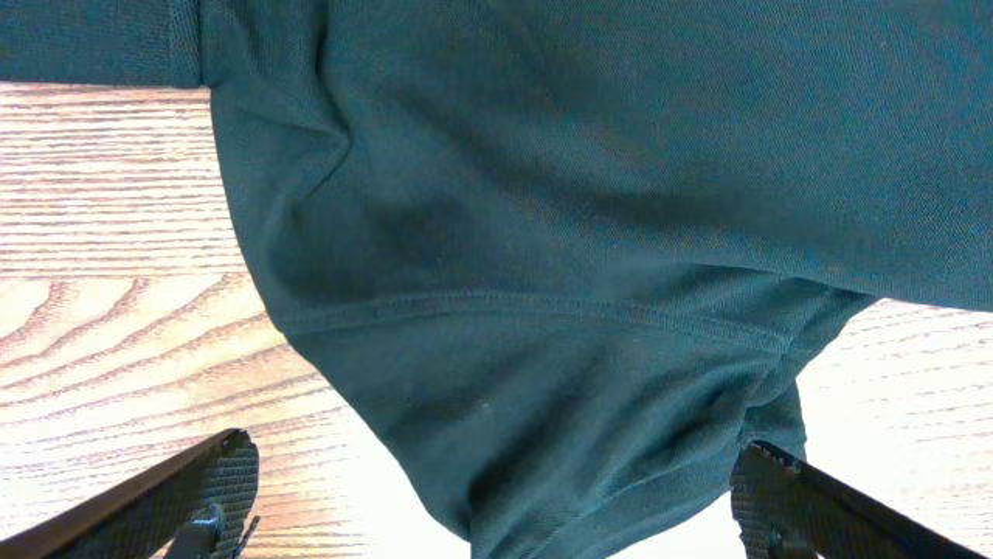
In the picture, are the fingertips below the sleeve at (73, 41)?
Yes.

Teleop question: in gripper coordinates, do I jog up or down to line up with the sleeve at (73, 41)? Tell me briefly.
The gripper should go up.

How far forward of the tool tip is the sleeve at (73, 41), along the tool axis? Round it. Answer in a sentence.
The forward offset of the sleeve at (73, 41) from the gripper's fingertips along the gripper's pointing direction is 7 cm.

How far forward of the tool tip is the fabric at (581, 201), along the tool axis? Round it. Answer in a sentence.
The forward offset of the fabric at (581, 201) from the gripper's fingertips along the gripper's pointing direction is 9 cm.

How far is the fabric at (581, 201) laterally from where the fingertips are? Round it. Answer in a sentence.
The lateral offset of the fabric at (581, 201) from the gripper fingertips is 3 cm right.

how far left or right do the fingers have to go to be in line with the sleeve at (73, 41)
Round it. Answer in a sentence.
Compared with the fingertips, the sleeve at (73, 41) sits off to the side by 11 cm left.

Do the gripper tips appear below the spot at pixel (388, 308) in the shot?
Yes.

